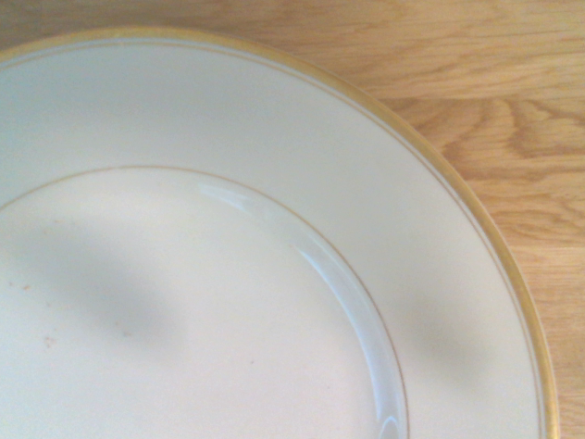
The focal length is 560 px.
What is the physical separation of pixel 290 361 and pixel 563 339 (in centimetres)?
9.5

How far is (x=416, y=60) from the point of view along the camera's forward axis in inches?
7.85

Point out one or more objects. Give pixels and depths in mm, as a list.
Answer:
- plate (274, 277): 191 mm

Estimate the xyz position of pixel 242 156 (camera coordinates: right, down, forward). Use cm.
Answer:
(-1.6, -2.0, 18.1)

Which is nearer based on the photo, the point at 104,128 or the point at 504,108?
the point at 104,128

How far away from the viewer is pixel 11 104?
0.175 m

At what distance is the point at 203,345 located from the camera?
190 millimetres

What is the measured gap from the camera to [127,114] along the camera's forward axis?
177mm

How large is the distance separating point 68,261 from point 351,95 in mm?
109

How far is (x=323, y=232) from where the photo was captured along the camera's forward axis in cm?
18.4

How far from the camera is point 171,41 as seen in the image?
173mm

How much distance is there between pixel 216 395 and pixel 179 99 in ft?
0.322

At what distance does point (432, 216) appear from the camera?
0.174 meters

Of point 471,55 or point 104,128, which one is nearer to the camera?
point 104,128

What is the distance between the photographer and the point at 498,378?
0.173 meters

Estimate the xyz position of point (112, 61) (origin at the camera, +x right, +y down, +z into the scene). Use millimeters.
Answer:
(-56, -49, 174)

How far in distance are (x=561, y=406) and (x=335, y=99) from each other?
13.1 cm
